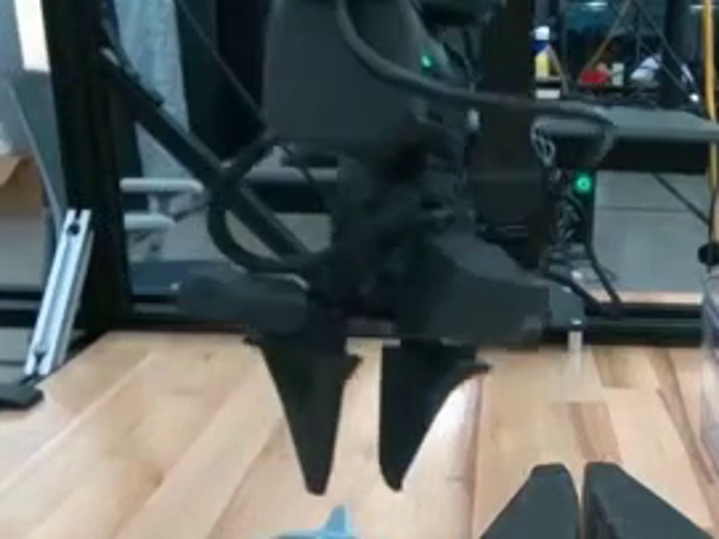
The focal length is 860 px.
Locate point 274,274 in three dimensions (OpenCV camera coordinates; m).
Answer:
(-0.033, 0.003, 0.369)

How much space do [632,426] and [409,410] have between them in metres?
0.22

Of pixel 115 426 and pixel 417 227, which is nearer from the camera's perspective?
pixel 417 227

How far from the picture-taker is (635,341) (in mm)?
739

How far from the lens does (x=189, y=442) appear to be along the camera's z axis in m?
0.58

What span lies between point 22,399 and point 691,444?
468mm

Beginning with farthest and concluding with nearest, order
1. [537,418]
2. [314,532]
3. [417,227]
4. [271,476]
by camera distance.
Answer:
[537,418] → [271,476] → [314,532] → [417,227]

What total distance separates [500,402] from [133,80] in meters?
0.41

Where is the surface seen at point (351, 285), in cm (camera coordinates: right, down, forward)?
(-0.2, 0.8, 38.8)

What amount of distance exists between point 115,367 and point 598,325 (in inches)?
15.93

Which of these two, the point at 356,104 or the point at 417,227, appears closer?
the point at 356,104

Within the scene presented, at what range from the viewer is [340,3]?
33.2cm

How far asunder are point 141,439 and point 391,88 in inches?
13.71

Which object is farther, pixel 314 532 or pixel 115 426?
pixel 115 426

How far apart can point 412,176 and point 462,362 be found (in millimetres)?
98

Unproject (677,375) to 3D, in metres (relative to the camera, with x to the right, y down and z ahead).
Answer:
(0.255, 0.084, 0.657)

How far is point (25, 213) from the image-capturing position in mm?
5912

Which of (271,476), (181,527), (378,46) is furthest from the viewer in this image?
(271,476)

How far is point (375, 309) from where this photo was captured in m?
0.39

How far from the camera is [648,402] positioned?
0.61m

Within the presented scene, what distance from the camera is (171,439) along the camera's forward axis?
0.58m

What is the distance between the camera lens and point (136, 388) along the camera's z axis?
26.51 inches

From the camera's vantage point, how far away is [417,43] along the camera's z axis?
0.34m
